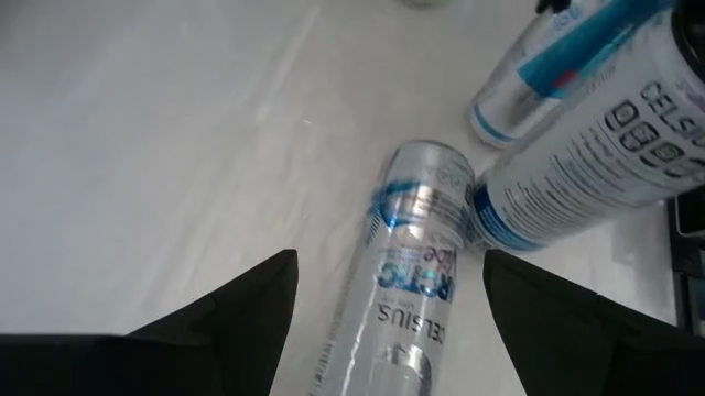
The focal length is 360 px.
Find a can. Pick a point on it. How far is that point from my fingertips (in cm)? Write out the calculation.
Where the fingertips would meet: at (388, 263), depth ~ 11.0 cm
Can: at (380, 356), depth ~ 14.9 cm
Forward = object depth - fingertip depth = 14.9 - 11.0 = 3.9 cm
Right of the fingertips ~ 0.0 cm
Down from the fingertips ~ 4.6 cm
Total distance = sqrt(forward**2 + right**2 + down**2) = sqrt(3.9**2 + 0.0**2 + 4.6**2) = 6.0 cm
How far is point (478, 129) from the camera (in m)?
0.264
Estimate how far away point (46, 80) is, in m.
0.229
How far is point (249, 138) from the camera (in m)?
0.239
